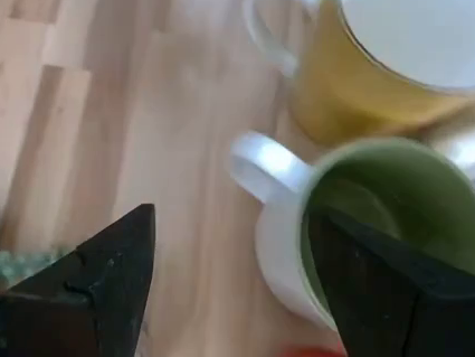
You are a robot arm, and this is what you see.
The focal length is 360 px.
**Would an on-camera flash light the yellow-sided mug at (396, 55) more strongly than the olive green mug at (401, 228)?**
Yes

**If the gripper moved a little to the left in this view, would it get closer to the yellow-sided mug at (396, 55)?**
No

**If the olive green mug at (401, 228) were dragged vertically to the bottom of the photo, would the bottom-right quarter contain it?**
Yes

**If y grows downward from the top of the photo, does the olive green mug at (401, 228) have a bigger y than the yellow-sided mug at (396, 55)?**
Yes

